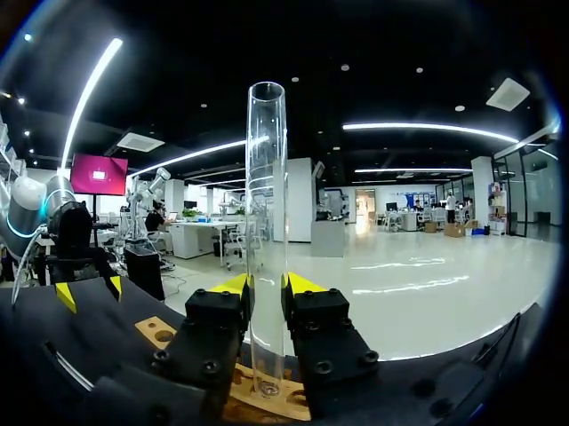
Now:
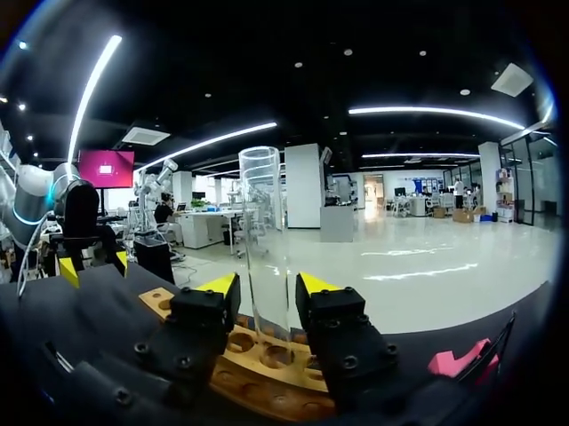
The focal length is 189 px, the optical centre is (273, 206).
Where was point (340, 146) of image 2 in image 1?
[334, 161]
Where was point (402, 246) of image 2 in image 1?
[392, 261]
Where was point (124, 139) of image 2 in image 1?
[118, 144]
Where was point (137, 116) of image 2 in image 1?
[133, 122]
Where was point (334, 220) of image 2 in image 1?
[325, 234]
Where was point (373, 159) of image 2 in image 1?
[366, 174]
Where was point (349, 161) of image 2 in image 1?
[342, 175]
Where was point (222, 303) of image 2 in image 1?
on the gripper
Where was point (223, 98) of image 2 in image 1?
[219, 110]
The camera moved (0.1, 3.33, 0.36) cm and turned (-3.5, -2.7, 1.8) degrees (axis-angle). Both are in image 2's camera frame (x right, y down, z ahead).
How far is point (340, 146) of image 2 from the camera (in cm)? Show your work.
Same point in image 1: (334, 161)
Lens distortion: too large to triangulate
Depth by eye: about 491.4 cm
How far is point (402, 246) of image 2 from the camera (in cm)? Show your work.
Same point in image 1: (392, 261)
Lens distortion: too large to triangulate
Depth by eye: about 270.9 cm
